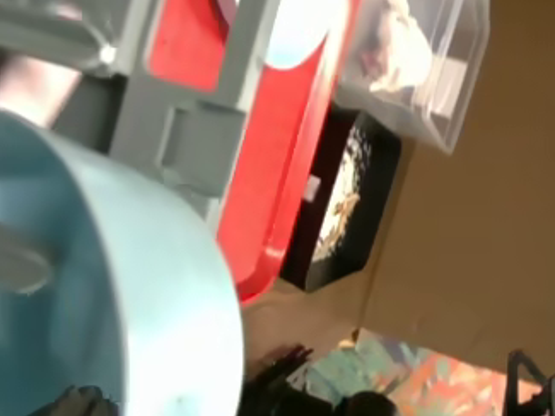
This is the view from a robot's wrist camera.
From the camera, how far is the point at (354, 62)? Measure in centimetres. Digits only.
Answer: 54.3
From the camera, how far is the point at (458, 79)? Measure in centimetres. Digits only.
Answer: 74.8
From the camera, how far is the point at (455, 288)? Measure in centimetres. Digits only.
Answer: 101.9
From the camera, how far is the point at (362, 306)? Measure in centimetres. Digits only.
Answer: 104.3
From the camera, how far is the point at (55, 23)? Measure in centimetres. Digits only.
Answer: 13.2
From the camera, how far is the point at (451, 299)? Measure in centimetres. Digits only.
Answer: 102.1
